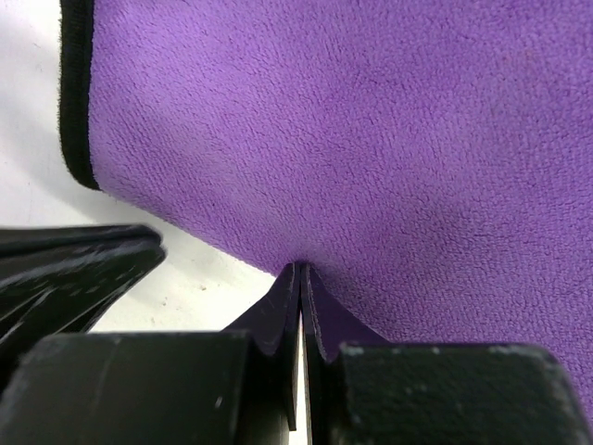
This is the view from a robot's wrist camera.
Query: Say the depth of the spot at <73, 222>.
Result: Around 0.199 metres.
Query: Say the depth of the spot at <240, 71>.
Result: Around 0.117 metres.
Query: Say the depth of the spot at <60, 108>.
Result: Around 0.130 metres.
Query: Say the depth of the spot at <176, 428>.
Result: Around 0.029 metres.
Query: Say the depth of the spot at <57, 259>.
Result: Around 0.114 metres.
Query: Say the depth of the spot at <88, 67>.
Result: Around 0.126 metres.
